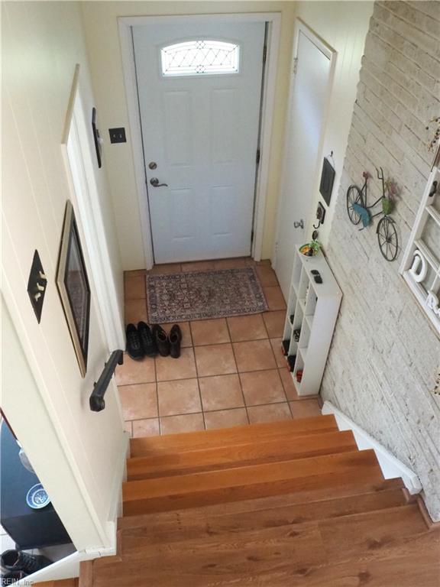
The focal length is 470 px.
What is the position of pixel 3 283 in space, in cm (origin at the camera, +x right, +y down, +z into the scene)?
(-45, -2, 98)

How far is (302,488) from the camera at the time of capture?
234 centimetres

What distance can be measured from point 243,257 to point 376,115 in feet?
8.16

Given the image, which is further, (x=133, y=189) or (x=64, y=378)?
(x=133, y=189)

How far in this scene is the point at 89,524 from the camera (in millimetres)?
1729

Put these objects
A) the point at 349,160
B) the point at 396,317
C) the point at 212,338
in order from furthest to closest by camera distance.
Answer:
the point at 212,338 → the point at 349,160 → the point at 396,317

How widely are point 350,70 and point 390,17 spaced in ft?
1.59

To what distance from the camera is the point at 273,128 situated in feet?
12.5

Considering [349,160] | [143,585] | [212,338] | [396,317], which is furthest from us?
[212,338]

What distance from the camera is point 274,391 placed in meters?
3.45

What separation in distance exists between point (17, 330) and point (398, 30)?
1928 mm

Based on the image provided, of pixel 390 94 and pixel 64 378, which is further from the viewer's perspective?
pixel 390 94

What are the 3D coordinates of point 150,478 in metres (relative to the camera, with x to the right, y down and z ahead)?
(-0.36, 0.95, 2.43)

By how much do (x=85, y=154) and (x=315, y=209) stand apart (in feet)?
5.11

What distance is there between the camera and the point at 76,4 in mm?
2820

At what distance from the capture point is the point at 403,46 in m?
1.96

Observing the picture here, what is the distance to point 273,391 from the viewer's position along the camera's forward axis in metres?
3.45

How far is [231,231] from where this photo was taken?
4426 mm

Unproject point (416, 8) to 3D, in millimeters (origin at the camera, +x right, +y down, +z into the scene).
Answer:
(766, -1109, 1841)

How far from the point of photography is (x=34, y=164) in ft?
4.49

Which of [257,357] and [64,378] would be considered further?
[257,357]

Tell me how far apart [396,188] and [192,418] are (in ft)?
6.61

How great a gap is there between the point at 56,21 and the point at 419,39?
1.48 m
